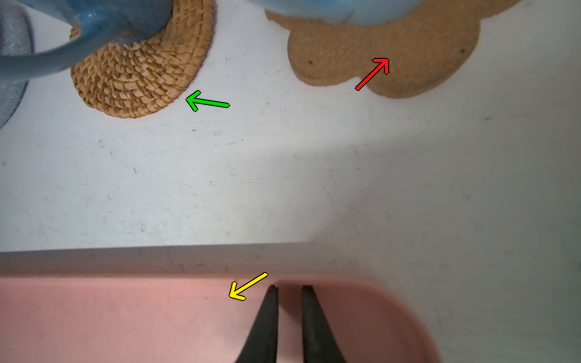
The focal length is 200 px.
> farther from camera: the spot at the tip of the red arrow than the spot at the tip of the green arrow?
no
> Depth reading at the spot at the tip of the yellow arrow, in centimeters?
10.5 cm
